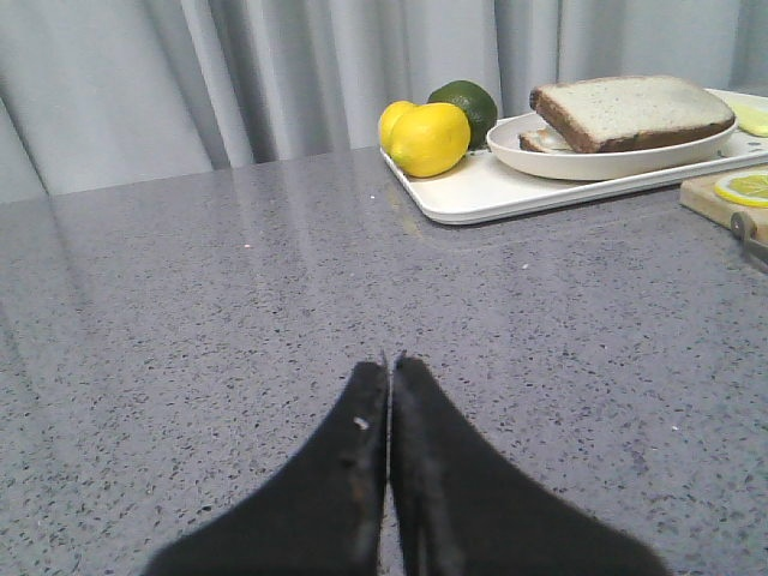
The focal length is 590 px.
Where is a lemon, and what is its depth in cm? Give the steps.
Position in the image: (430, 135)
Edge pixels: (389, 140), (468, 140)
Apparent size = 468 − 389 = 79 px
Real size ≈ 7.2 cm
Depth = focal length × real size ÷ apparent size = 590 × 7.2 ÷ 79 = 53.8 cm
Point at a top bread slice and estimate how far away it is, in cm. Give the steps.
Position in the image: (619, 113)
Edge pixels: (544, 119), (728, 105)
Apparent size = √((728 − 544)² + (119 − 105)²) = 185 px
Real size ≈ 14.4 cm
Depth = focal length × real size ÷ apparent size = 590 × 14.4 ÷ 185 = 45.9 cm
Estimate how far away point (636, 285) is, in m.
0.302
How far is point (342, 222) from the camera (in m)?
0.464
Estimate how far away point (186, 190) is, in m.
0.625
